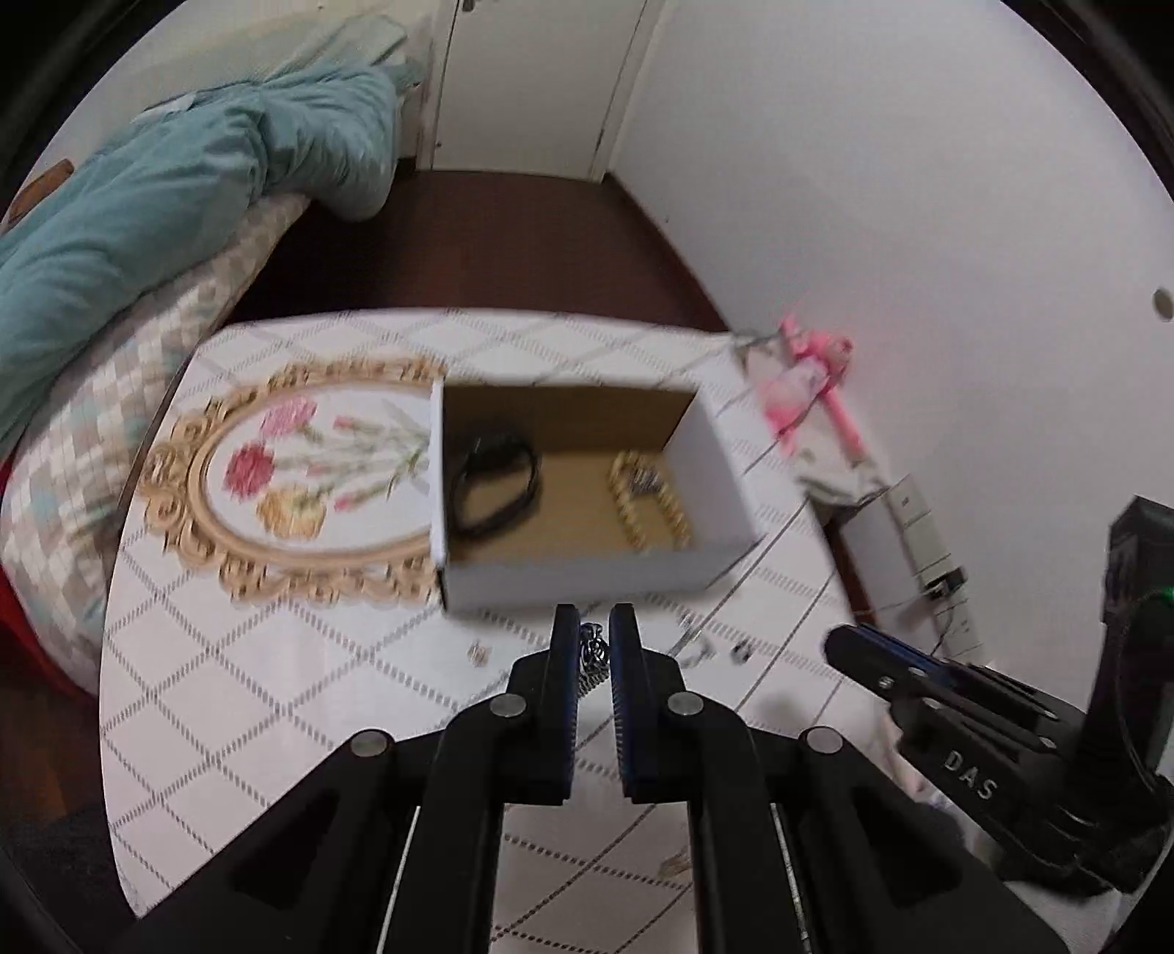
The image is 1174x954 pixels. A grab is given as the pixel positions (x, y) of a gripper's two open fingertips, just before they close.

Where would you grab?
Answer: [[401, 515], [475, 511]]

